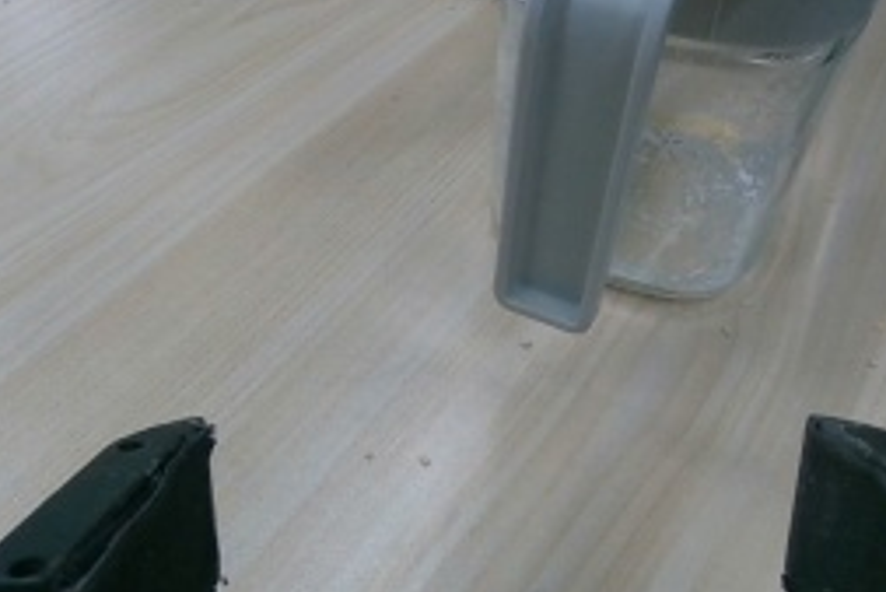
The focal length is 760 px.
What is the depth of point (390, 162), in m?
0.23
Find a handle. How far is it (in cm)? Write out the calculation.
Position in the image: (597, 22)
Opposite edges: (511, 128), (627, 158)
Span in the image = sqrt((627 - 511)^2 + (158 - 128)^2) = 120 px
True span ≈ 2.0 cm
Depth = focal length * true span / span in the image = 760 * 2.0 / 120 = 12.7 cm
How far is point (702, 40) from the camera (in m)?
0.14
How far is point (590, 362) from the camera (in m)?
0.18
